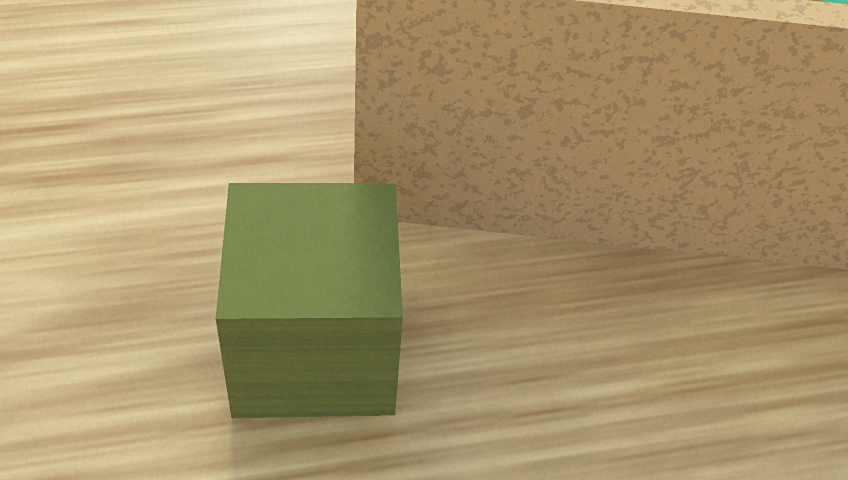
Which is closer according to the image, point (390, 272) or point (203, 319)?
point (390, 272)

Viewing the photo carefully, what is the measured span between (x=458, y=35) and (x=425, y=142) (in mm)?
33

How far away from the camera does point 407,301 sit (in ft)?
0.82

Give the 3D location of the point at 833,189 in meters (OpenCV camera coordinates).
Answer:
(0.100, -0.012, 0.244)

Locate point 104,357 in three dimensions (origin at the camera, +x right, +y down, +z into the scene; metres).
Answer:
(-0.074, 0.027, 0.233)

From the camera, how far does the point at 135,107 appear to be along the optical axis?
289 millimetres

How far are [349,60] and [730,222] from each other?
4.94 inches

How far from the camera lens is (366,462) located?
21.9cm

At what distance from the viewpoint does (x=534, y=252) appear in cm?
26.2

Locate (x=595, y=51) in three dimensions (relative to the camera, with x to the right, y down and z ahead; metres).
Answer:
(0.038, -0.041, 0.219)

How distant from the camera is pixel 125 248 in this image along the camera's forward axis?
25.4 cm

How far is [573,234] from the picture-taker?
0.866 ft

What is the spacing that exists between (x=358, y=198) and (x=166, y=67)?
0.367 feet

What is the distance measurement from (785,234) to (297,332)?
0.435 feet

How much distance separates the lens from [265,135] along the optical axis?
28.4 cm

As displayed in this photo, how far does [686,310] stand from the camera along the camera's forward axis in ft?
0.83

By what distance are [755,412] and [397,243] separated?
0.311ft

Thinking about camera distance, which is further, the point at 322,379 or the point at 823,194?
the point at 823,194

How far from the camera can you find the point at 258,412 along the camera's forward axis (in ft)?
0.73

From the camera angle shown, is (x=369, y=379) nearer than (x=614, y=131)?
Yes

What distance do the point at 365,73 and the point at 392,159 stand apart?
27mm
